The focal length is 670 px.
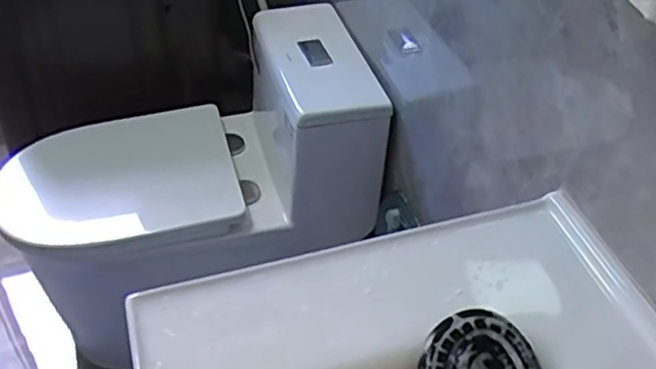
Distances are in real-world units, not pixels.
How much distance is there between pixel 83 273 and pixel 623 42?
3.473 ft

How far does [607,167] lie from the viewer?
26.38 inches

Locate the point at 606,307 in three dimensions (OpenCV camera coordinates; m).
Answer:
(0.276, 0.122, 0.659)

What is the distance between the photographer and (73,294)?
53.49 inches

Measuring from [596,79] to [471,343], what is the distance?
0.948 feet

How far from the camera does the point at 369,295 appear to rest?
2.126 ft

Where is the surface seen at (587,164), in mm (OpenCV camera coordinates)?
(278, -21, 702)

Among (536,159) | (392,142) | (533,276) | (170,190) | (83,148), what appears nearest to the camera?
(533,276)

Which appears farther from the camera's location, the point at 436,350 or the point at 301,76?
the point at 301,76

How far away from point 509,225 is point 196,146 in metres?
0.980

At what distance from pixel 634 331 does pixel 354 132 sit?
2.124 ft

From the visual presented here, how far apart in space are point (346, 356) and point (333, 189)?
67.5cm

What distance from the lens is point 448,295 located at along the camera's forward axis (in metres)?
0.658

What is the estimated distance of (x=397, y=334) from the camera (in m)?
0.619

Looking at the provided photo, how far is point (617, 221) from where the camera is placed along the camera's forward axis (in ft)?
2.224

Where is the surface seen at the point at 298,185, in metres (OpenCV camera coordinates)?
(-0.053, 0.002, 1.257)

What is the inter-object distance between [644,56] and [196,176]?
122.7 centimetres

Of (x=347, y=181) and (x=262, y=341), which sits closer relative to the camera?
(x=262, y=341)

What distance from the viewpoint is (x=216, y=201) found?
175.2 centimetres

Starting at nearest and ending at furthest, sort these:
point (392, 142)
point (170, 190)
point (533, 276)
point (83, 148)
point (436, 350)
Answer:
1. point (436, 350)
2. point (533, 276)
3. point (392, 142)
4. point (83, 148)
5. point (170, 190)

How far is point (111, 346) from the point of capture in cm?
147.7

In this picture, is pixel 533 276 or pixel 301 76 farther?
pixel 301 76

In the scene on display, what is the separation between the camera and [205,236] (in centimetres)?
128.7
